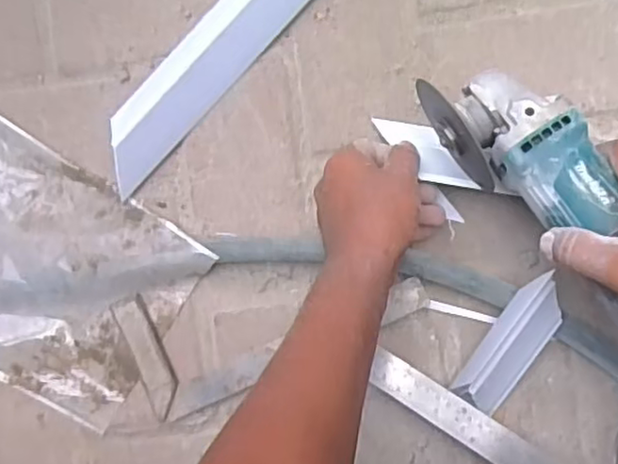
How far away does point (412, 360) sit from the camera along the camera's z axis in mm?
545

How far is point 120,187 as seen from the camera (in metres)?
0.570

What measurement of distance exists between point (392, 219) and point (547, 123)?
0.124 metres

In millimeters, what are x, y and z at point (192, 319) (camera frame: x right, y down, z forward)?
(-99, 75, 573)

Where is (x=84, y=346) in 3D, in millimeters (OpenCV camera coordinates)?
(-195, 100, 586)

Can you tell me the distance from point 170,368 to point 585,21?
0.457 m

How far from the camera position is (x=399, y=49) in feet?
1.776

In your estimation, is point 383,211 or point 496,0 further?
point 496,0

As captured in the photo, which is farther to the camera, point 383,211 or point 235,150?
point 235,150

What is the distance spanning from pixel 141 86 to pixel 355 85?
186 mm

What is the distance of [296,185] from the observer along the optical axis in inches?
21.95

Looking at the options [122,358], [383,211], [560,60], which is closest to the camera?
[383,211]

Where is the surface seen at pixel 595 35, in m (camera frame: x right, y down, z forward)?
(0.240, -0.163, 0.517)

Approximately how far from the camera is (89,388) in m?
0.588

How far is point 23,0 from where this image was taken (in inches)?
23.24

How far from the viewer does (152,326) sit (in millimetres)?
572

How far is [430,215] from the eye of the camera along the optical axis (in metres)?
0.530

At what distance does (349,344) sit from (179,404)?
10.00 inches

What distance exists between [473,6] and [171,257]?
1.085ft

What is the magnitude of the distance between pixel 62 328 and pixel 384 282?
320mm

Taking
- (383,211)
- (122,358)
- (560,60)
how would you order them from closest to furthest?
(383,211), (560,60), (122,358)

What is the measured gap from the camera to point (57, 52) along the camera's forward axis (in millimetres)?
588
